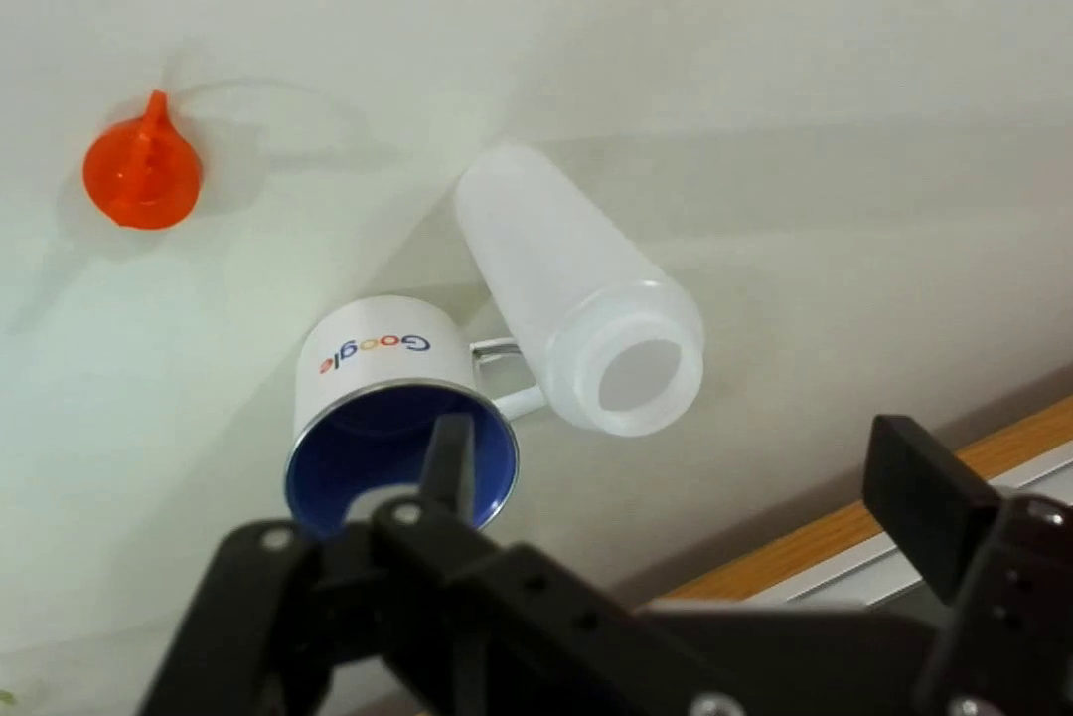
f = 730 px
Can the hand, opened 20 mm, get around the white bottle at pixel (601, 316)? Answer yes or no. No
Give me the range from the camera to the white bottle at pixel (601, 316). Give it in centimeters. 19.0 cm.
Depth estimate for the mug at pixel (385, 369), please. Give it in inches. Close to 11.1 in.
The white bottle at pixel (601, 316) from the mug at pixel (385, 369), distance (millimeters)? That's roughly 119 mm.
